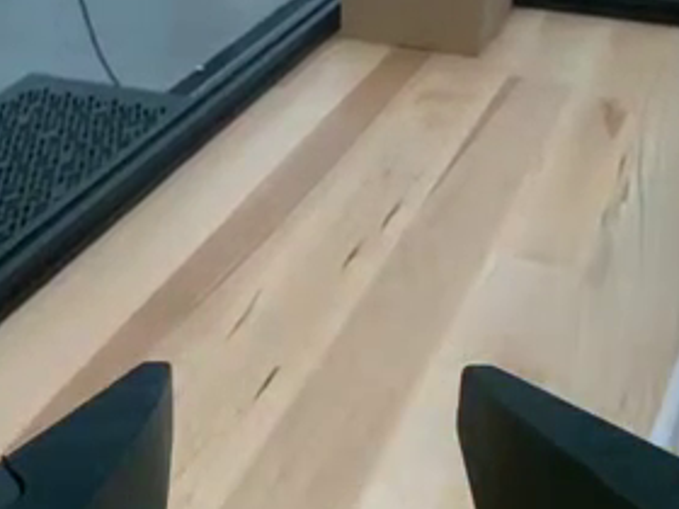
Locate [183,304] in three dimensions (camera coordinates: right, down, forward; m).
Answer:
(-0.073, 0.023, 0.359)

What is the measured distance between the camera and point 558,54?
0.574m

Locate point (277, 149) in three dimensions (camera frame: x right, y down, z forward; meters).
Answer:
(-0.038, -0.063, 0.473)

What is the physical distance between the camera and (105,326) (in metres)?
0.347

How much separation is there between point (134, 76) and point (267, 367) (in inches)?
81.99

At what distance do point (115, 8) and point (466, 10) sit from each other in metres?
2.388

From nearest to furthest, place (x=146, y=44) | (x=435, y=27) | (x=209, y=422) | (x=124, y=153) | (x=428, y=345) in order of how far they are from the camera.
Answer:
(x=209, y=422) < (x=428, y=345) < (x=124, y=153) < (x=435, y=27) < (x=146, y=44)

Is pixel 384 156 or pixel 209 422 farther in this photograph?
pixel 384 156

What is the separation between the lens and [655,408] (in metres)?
0.316

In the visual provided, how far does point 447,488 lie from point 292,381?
0.251 ft

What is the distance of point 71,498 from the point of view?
64 mm

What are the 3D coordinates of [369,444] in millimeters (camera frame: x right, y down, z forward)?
(11, 71, 297)

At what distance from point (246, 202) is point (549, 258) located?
158mm

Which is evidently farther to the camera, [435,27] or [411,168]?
[435,27]

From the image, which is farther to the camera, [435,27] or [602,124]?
[435,27]

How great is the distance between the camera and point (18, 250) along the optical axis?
0.360m

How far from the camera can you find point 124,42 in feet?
8.006

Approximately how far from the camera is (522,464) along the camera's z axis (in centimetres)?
8.9

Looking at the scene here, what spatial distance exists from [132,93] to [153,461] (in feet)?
2.745

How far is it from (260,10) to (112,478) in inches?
106.36

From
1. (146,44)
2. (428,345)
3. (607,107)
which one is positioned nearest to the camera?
(428,345)

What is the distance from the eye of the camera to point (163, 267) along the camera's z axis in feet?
1.250

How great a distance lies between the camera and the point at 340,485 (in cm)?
28.2
